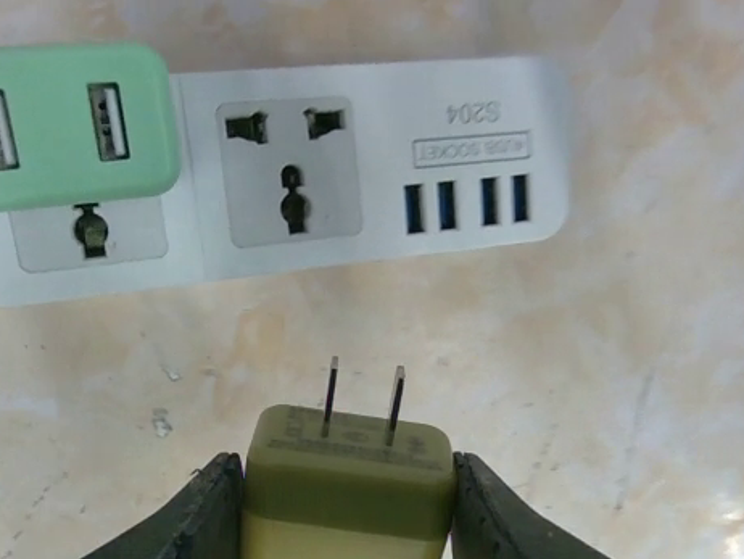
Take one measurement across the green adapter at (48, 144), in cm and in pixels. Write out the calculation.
True size ≈ 2.5 cm
Endpoints: (39, 46), (54, 205)
Size in the image = √((54 - 39)² + (205 - 46)²) = 160 px
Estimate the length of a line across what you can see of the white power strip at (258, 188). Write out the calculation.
True size ≈ 4.8 cm
Endpoints: (244, 71), (268, 272)
Size in the image = √((268 - 244)² + (272 - 71)²) = 202 px
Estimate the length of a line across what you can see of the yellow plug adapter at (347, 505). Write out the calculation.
True size ≈ 3.9 cm
Endpoints: (243, 492), (449, 518)
Size in the image = √((449 - 243)² + (518 - 492)²) = 208 px
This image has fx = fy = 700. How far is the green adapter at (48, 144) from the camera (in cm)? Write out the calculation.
Distance = focal length × true size / size in the image = 700 × 2.5 / 160 = 10.9 cm
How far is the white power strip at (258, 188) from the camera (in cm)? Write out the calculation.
Distance = focal length × true size / size in the image = 700 × 4.8 / 202 = 16.6 cm
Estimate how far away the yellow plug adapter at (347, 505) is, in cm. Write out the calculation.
Distance = focal length × true size / size in the image = 700 × 3.9 / 208 = 13.1 cm
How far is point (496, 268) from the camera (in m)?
0.225
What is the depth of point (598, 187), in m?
0.228
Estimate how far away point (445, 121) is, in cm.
17.8
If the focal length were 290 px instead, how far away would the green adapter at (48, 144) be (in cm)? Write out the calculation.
Distance = focal length × true size / size in the image = 290 × 2.5 / 160 = 4.5 cm
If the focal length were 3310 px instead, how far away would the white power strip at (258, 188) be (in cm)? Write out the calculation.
Distance = focal length × true size / size in the image = 3310 × 4.8 / 202 = 78.7 cm
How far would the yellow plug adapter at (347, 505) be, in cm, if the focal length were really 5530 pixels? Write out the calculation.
Distance = focal length × true size / size in the image = 5530 × 3.9 / 208 = 103.7 cm
